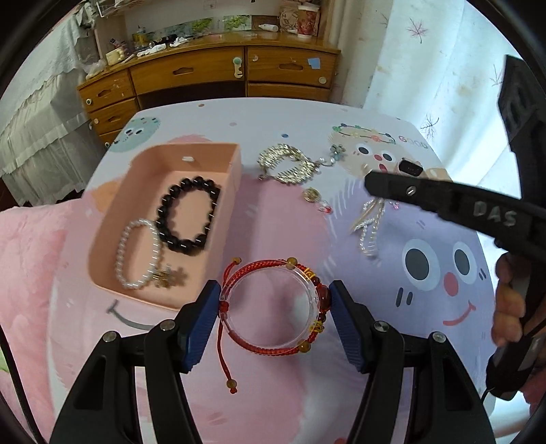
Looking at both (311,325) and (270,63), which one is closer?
(311,325)

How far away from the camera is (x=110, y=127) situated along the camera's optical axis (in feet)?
2.389

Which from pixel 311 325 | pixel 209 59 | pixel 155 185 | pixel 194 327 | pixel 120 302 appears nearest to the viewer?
pixel 194 327

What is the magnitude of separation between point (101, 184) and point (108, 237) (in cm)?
14.6

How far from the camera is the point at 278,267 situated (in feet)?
0.430

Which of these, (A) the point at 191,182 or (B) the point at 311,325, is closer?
(B) the point at 311,325

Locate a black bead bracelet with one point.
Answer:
(187, 214)

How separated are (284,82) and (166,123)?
0.567 m

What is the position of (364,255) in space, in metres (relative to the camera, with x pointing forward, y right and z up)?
(0.207, 0.098, -0.026)

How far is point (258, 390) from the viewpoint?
5.55 inches

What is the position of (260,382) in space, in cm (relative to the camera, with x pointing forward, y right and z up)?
(14.5, -0.9, -12.7)

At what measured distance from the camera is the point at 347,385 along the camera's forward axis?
14.3 cm

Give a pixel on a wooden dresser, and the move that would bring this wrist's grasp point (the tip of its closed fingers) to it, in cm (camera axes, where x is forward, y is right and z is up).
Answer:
(218, 75), offset (48.8, -20.2, 62.8)

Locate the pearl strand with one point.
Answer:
[370,225]

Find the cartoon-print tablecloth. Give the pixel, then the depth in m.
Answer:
(426, 273), 0.198 m

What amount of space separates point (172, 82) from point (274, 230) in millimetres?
819

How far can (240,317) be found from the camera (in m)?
0.173

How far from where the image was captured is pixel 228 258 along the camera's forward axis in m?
0.200

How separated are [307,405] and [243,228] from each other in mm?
184

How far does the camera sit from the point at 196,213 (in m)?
0.220

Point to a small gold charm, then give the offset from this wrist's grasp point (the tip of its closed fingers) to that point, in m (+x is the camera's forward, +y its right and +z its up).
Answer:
(312, 194), offset (0.108, 0.048, 0.077)

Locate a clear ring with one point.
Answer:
(273,303)

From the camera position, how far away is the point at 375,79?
1.227 ft
